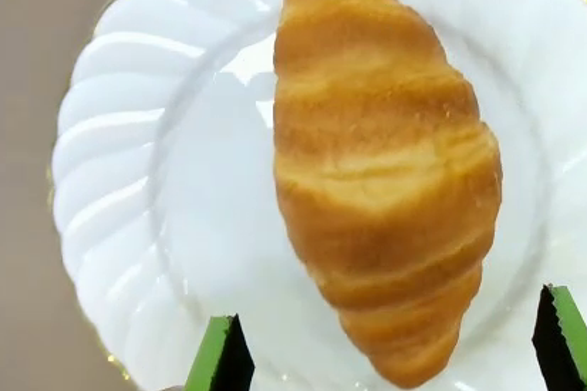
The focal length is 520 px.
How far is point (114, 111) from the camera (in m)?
0.17
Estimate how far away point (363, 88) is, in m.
0.14
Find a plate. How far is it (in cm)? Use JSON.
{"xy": [121, 179], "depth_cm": 17.9}
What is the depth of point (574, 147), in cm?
17.2
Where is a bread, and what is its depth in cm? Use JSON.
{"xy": [383, 165], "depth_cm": 13.8}
